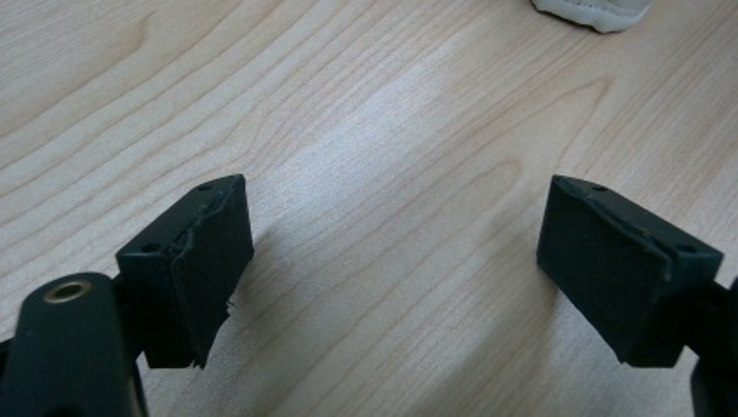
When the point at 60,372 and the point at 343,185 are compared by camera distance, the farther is the point at 343,185.
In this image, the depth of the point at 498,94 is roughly 124mm.
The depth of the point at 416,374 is 89mm.
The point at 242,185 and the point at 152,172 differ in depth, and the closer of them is the point at 242,185.
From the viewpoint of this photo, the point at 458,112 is 121mm away.
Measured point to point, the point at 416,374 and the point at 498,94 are 90mm apart.
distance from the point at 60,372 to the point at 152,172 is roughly 77mm
